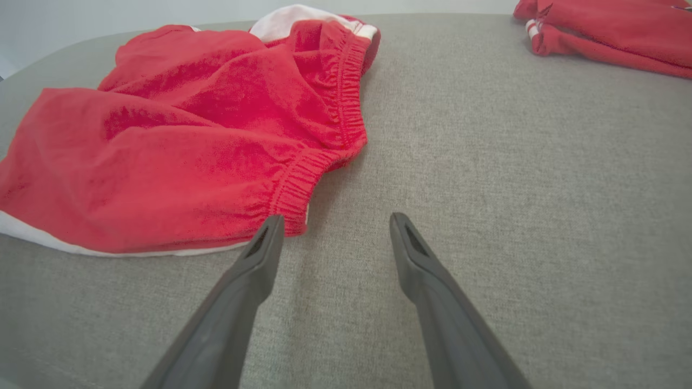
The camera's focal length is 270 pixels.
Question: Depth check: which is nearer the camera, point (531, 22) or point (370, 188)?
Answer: Point (370, 188) is the nearer one.

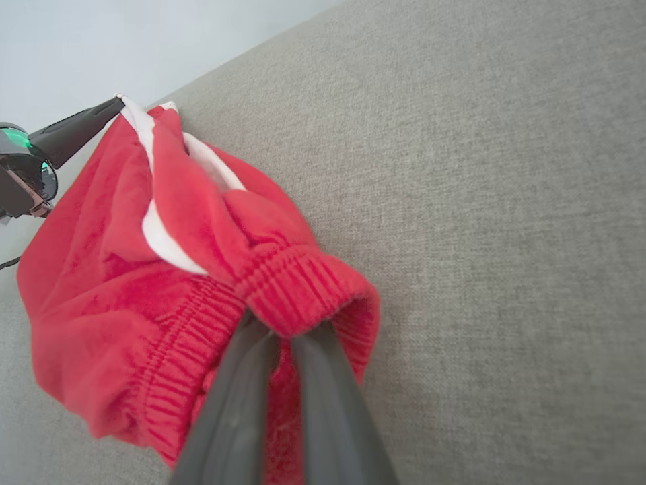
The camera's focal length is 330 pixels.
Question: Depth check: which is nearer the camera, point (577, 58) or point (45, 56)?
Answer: Point (577, 58) is the nearer one.

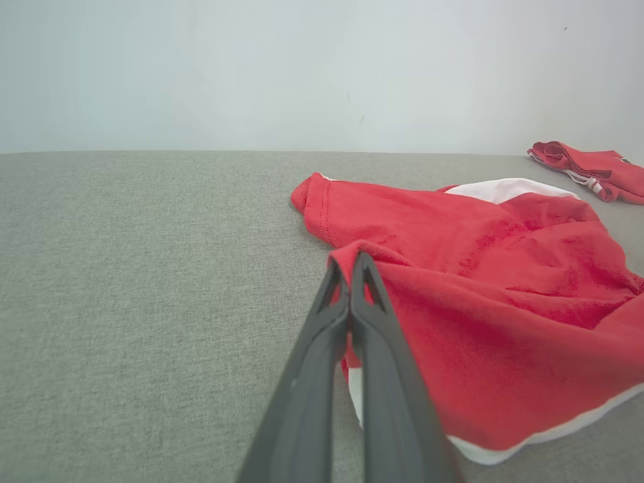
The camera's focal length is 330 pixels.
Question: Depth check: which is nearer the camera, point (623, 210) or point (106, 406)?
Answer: Point (106, 406) is the nearer one.

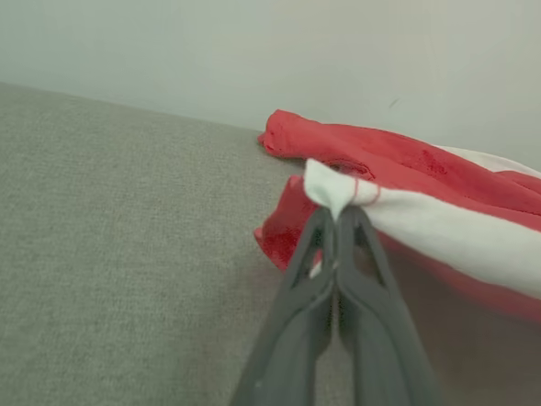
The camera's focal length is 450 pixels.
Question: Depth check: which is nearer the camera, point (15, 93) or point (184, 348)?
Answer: Point (184, 348) is the nearer one.

